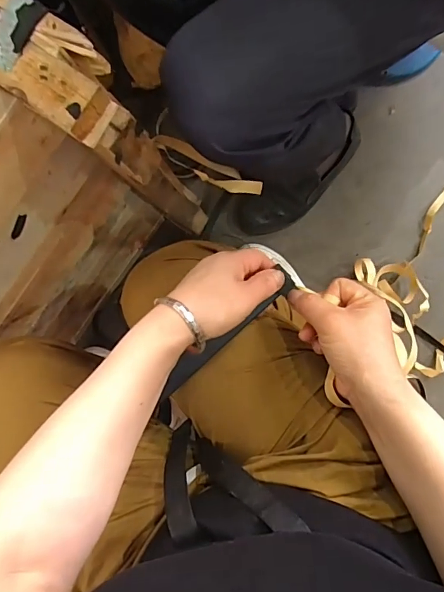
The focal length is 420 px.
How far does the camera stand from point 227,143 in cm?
38.0

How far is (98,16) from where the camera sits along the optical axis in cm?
84.1

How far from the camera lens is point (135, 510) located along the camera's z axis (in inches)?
15.97

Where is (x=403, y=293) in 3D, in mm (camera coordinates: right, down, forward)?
(332, -5, 762)

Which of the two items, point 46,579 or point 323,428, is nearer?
point 46,579

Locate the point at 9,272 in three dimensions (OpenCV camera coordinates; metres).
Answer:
(-0.271, -0.030, 0.531)

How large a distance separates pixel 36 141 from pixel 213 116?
6.90 inches

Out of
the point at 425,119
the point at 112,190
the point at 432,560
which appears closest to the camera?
the point at 432,560

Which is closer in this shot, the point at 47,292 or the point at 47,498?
the point at 47,498

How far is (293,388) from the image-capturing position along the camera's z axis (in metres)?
0.380

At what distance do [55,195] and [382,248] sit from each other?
572 millimetres

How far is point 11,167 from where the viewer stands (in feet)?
1.308

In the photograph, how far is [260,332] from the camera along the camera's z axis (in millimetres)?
394

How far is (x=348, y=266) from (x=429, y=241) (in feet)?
0.497

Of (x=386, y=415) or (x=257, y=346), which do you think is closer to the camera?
(x=386, y=415)

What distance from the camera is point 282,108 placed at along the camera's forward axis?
0.374 m

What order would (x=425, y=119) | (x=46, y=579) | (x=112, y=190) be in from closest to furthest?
(x=46, y=579) → (x=112, y=190) → (x=425, y=119)

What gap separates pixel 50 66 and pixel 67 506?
322 mm

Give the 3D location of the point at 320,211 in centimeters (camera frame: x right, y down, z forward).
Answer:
(18.9, -16.3, 80.4)

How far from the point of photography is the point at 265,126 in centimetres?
38.0

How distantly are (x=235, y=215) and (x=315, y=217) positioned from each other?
15.4 centimetres

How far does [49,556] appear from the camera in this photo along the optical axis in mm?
251

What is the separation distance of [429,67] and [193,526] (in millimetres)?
858
